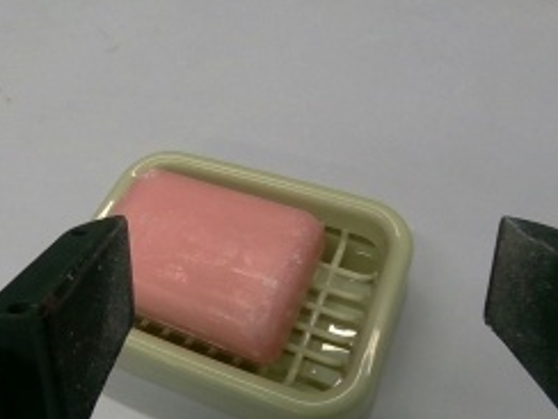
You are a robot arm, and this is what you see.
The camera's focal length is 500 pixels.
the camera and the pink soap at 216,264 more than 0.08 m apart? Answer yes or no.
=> Yes
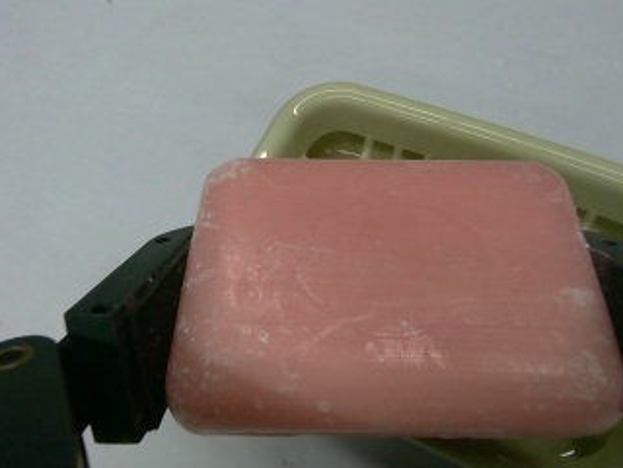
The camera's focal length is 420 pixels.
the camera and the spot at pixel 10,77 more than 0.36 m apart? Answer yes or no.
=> No
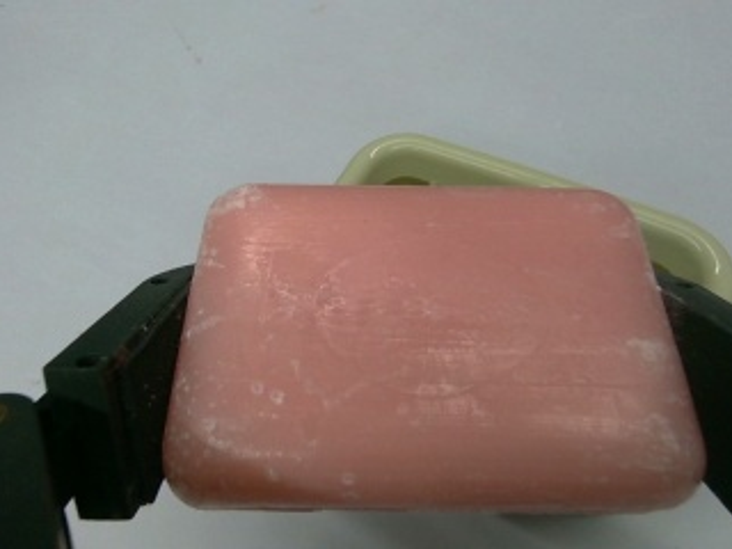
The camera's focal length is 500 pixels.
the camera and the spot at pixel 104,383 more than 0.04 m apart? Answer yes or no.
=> Yes
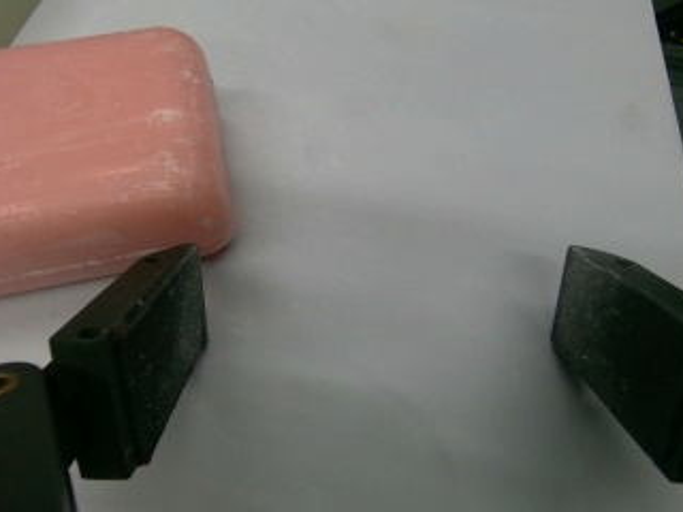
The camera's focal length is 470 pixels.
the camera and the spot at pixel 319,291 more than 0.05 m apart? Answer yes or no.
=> Yes
